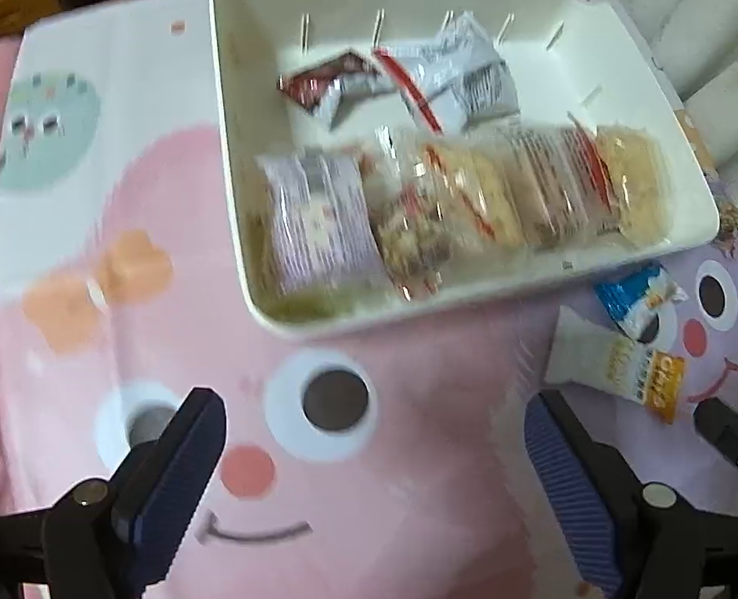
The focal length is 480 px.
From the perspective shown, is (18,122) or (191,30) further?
(191,30)

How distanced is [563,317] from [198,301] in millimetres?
246

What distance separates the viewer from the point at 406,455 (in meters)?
0.289

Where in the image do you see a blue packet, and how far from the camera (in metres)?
[639, 294], 0.318 metres

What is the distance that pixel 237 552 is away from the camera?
258 millimetres

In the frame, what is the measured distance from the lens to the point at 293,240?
0.244 m

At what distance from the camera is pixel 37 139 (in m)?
0.296

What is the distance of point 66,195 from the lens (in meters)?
0.291

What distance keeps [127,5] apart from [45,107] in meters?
0.125

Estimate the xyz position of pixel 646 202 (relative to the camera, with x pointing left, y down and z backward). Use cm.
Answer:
(-19.6, -6.6, -29.5)

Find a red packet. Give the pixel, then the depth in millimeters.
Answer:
(330,91), 315 millimeters

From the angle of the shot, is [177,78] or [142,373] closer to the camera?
[142,373]

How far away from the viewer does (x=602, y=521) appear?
7.5 cm

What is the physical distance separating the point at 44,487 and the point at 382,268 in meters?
0.261

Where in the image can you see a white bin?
(624, 24)

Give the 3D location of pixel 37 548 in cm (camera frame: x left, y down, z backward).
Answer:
(6.1, 4.7, -6.5)

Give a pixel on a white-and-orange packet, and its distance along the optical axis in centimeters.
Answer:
[616, 364], 30.7 centimeters

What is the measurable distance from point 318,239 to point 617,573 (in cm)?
21.0

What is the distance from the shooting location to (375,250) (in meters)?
0.262

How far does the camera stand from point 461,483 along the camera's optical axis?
290 millimetres
